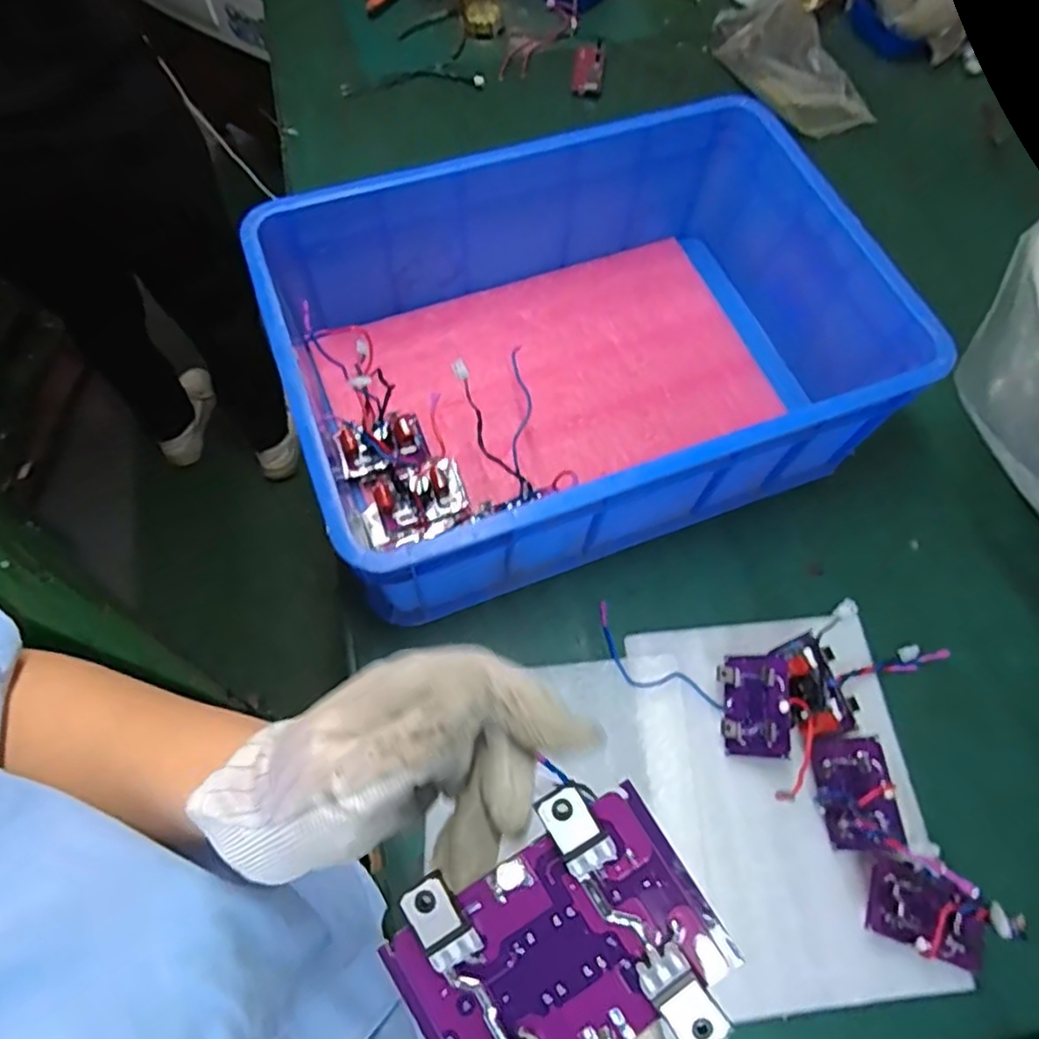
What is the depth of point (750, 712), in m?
0.637
